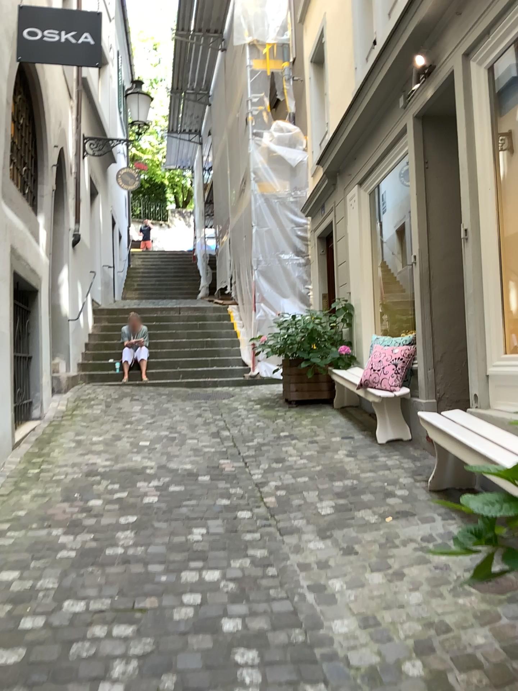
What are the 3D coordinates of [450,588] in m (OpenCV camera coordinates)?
(0.81, 1.04, 2.44)

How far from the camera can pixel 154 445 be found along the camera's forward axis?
195 inches

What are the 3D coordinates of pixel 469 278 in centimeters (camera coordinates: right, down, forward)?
(131, -41, 361)

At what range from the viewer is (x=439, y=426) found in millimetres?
3395

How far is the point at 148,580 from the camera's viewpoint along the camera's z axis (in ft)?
8.43

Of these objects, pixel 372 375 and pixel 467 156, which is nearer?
pixel 467 156

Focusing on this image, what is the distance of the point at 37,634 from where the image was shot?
2.13m

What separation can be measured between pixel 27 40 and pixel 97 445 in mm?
3120

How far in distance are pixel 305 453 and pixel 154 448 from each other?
1.29 metres

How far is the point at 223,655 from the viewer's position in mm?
2039

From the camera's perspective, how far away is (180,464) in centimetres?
442

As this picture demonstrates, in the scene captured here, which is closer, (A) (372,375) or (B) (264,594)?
(B) (264,594)

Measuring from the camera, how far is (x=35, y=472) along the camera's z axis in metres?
4.18

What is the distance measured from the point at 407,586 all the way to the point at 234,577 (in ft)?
2.51

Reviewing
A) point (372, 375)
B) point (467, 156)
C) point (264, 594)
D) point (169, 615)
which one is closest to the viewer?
point (169, 615)

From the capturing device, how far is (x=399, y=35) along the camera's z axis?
4172mm

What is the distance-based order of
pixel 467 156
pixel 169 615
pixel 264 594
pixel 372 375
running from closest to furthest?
1. pixel 169 615
2. pixel 264 594
3. pixel 467 156
4. pixel 372 375

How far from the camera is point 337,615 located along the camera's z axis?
230 cm

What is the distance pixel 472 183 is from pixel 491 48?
76 cm

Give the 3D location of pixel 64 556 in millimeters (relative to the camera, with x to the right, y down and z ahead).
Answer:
(-952, 1035, 2807)

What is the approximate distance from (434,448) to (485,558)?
89.5 inches

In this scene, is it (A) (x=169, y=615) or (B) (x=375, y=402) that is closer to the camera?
(A) (x=169, y=615)

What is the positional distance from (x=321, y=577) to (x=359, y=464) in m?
1.70
